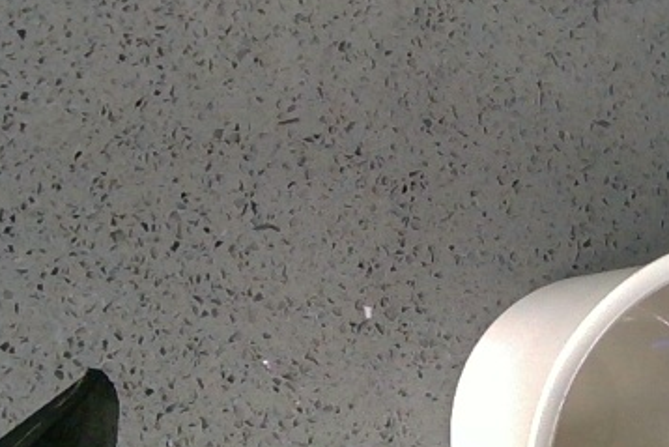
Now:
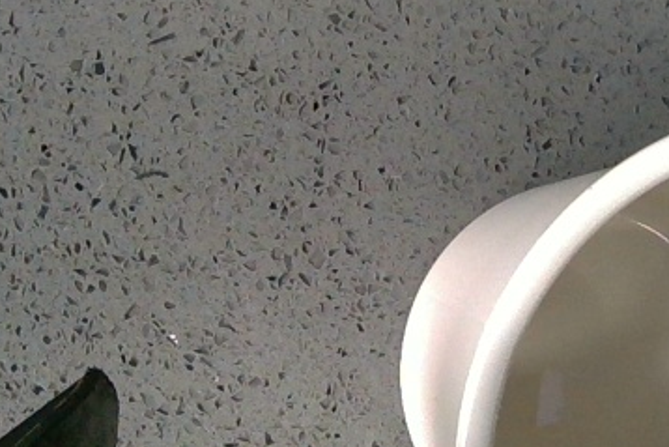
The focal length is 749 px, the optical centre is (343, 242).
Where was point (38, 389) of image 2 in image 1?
[149, 391]
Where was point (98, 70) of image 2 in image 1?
[234, 139]
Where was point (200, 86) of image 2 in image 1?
[314, 162]
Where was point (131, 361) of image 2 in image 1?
[229, 378]
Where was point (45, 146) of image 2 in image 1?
[184, 194]
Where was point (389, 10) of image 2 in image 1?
[471, 121]
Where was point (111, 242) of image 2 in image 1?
[226, 277]
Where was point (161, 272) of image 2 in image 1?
[264, 307]
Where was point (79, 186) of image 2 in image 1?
[207, 229]
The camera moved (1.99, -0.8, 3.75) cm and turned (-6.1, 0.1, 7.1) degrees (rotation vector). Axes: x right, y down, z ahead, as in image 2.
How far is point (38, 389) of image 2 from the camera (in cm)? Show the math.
Same point in image 1: (149, 391)
Lens distortion: small
With the camera's turn undone = (149, 391) rotated by (6.1, -0.1, -7.1) degrees = (166, 332)
Parallax in x = 166 - 38 = 128 px
Pixels from centre = 166 - 343 = -177 px
Depth = (focal length × move right - pixels from centre × move ahead) / parallax = (749 × 1.99 - (-177) × 3.75) / 128 = (1490.51 - (-663.75)) / 128 = 2154.26 / 128 = 16.8 cm
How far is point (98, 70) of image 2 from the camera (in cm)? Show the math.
Same point in image 1: (234, 139)
Lens distortion: small
With the camera's turn undone = (234, 139) rotated by (6.1, -0.1, -7.1) degrees = (213, 71)
Parallax in x = 213 - 98 = 115 px
Pixels from centre = 213 - 343 = -130 px
Depth = (focal length × move right - pixels from centre × move ahead) / parallax = (749 × 1.99 - (-130) × 3.75) / 115 = (1490.51 - (-487.5)) / 115 = 1978.01 / 115 = 17.2 cm
